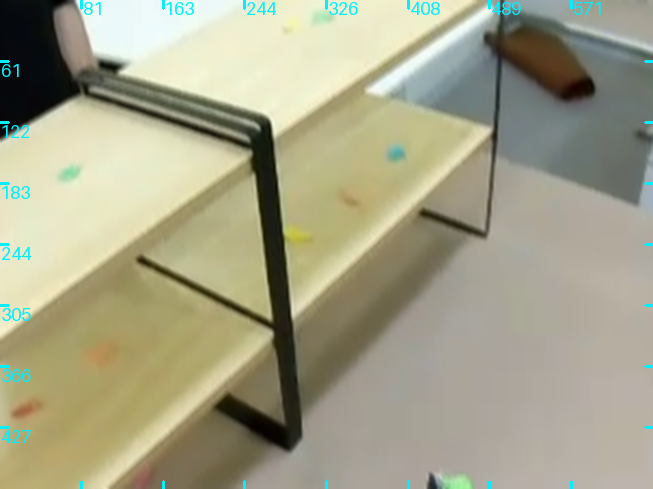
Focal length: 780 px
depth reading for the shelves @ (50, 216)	49.3 centimeters
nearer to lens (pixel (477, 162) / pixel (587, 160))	pixel (477, 162)
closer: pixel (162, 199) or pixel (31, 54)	pixel (162, 199)
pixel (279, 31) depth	70.9 centimeters
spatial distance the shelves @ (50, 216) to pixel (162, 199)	7.6 centimeters
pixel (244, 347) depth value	64.4 centimeters
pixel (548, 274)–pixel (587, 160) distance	209.9 centimeters
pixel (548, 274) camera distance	95.3 centimeters
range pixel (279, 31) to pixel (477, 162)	52.1 centimeters
